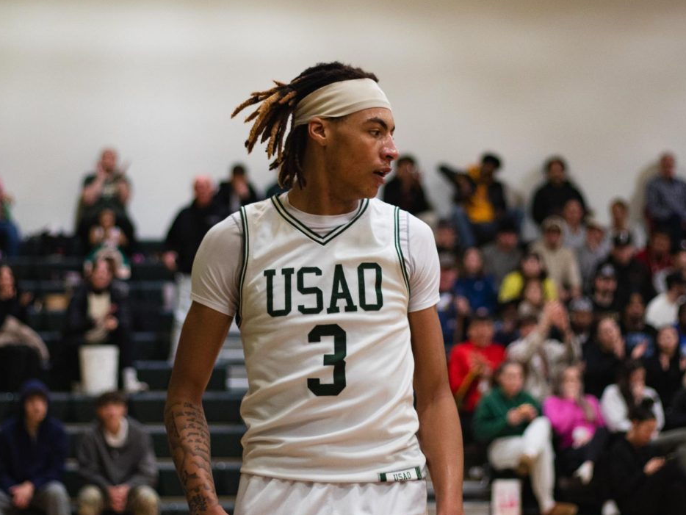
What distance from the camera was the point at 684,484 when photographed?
32.1 ft

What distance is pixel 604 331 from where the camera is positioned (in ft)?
37.4

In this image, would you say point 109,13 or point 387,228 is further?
point 109,13

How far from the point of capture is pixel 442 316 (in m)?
12.5

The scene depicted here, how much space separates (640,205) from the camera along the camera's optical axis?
55.9ft

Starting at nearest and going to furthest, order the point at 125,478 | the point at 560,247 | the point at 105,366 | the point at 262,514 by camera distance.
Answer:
the point at 262,514
the point at 125,478
the point at 105,366
the point at 560,247

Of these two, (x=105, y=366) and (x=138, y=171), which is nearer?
(x=105, y=366)

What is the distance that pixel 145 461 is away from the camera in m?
9.29

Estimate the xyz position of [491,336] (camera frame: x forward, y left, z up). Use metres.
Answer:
(11.47, -1.47, -0.78)

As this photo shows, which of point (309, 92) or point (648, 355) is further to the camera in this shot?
point (648, 355)

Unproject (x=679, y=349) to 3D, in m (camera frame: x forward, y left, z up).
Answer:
(11.44, -3.31, -0.90)

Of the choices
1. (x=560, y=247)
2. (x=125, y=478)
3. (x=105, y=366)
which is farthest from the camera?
(x=560, y=247)

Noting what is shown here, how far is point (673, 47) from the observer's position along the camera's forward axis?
57.0ft

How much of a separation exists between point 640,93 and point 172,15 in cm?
700

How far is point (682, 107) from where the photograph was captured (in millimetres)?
17351

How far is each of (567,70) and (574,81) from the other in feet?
0.67

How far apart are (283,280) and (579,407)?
793cm

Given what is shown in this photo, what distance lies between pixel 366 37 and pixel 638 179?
453 centimetres

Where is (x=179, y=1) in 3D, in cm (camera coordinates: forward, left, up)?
(1629, 232, 363)

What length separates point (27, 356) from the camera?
1081cm

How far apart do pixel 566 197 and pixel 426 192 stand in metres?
1.94

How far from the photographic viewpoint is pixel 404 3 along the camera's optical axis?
16.8 m

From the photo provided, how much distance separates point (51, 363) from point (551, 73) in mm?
9213
